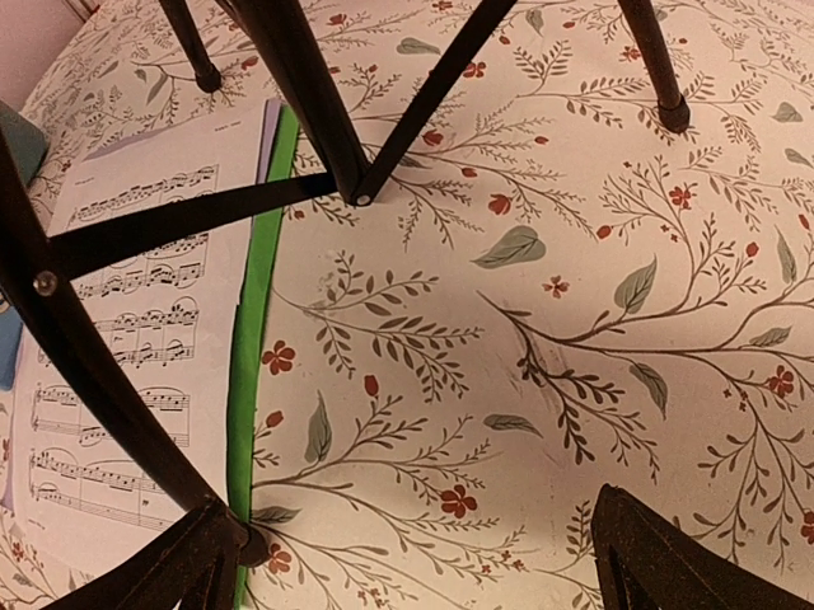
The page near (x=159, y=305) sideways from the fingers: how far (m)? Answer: left by 0.144 meters
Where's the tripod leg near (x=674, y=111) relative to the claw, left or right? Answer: right
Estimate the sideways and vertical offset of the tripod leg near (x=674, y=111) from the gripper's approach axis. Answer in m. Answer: right by 0.137 meters, up by 0.100 meters
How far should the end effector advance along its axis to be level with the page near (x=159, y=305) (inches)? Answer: 5.4 inches
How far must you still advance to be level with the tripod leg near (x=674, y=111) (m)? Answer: 0.143 meters
